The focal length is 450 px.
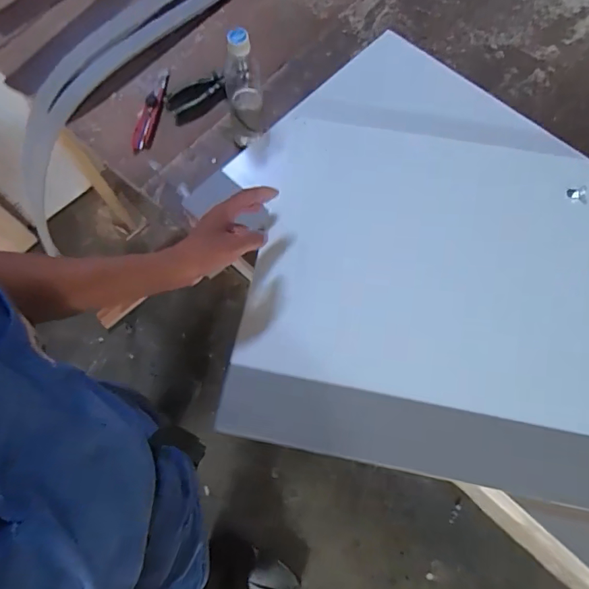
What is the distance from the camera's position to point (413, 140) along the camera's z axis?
2.262ft

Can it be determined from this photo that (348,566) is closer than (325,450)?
No

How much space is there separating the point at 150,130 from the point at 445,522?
3.864ft

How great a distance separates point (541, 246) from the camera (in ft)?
2.174

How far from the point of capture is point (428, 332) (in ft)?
2.467

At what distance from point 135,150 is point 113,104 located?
11.3cm

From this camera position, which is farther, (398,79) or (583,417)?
(398,79)

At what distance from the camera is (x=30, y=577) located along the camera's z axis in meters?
0.245

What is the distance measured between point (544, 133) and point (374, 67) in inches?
11.20

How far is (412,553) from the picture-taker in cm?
121.2

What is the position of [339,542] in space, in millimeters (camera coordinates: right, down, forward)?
(124, 684, 1241)

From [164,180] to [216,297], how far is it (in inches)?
28.89

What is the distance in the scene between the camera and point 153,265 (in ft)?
1.652

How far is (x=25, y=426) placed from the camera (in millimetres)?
268

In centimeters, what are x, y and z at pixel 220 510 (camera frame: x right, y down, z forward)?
(-20.8, 60.9, 127.0)

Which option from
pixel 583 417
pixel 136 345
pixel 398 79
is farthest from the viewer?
pixel 136 345

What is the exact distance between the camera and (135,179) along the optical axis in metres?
0.770

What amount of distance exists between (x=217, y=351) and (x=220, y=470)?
1.174ft

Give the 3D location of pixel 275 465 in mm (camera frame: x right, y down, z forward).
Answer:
(-55, 493, 1304)

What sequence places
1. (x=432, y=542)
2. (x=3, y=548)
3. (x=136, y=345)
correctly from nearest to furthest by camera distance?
(x=3, y=548)
(x=432, y=542)
(x=136, y=345)

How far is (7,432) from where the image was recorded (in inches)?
9.85

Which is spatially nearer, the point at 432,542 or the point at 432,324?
the point at 432,324

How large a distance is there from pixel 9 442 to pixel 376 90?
703 millimetres
